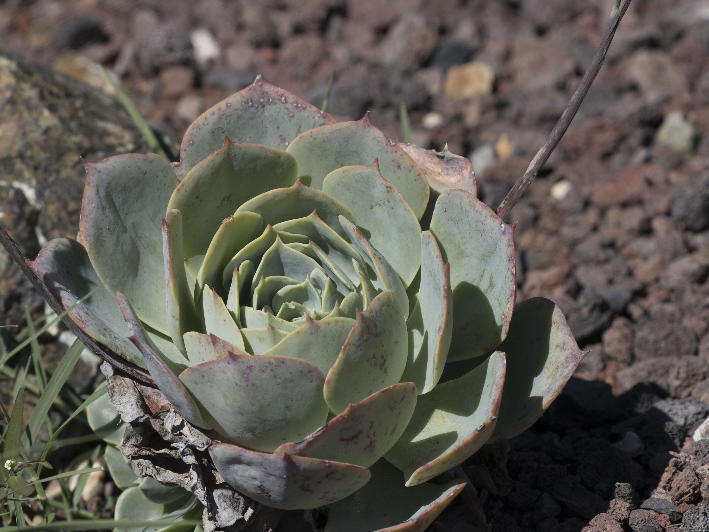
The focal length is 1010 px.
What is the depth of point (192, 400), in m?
0.253
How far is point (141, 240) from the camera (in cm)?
29.0
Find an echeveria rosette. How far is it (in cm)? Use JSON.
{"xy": [316, 308], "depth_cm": 28.2}
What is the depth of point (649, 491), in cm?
30.6
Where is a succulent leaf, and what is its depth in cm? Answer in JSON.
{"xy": [129, 229], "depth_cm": 28.6}
